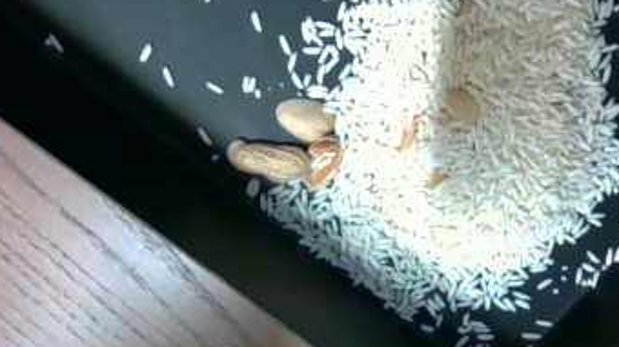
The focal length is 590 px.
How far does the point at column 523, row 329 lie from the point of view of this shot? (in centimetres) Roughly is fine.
21cm.
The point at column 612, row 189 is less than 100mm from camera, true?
Nope.
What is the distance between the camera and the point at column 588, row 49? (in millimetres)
184mm.
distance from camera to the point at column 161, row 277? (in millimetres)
230mm.
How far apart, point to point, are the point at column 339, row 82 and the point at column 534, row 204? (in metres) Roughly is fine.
0.08m.
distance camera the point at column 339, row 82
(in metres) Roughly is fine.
0.20m.
